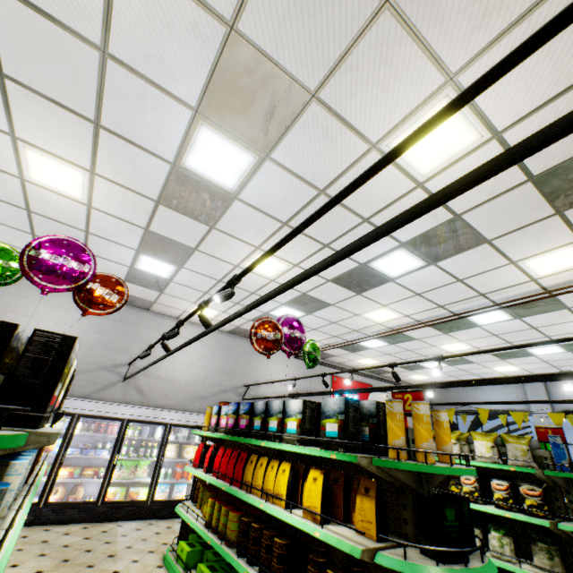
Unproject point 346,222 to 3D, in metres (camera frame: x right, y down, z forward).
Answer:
(0.93, -0.99, 4.42)

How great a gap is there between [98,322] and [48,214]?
13.0 ft

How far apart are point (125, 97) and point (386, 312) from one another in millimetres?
6592

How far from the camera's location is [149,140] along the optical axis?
3.45 meters

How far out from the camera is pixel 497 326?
24.2ft

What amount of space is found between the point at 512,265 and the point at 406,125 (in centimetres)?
360

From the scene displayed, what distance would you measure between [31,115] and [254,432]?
467cm

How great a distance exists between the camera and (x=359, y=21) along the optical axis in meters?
2.30

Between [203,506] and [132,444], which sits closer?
[203,506]

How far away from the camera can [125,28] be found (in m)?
2.48

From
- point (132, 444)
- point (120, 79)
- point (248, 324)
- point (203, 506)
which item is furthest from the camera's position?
point (248, 324)

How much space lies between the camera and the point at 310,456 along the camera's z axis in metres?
3.58

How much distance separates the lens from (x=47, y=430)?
1.44 meters

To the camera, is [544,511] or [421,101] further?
[544,511]

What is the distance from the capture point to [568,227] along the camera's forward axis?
4078 mm

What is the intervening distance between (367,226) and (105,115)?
3.67 meters

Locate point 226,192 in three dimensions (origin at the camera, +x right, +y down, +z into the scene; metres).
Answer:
(-0.85, -1.34, 4.11)

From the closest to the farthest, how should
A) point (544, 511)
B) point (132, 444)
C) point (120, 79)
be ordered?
point (120, 79) < point (544, 511) < point (132, 444)

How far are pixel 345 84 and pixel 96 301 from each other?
3.62 m

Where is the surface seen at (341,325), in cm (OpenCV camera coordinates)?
(162, 114, 841)

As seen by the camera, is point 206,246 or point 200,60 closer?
point 200,60

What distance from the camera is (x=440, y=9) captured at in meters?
2.19

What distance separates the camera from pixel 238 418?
14.2 feet
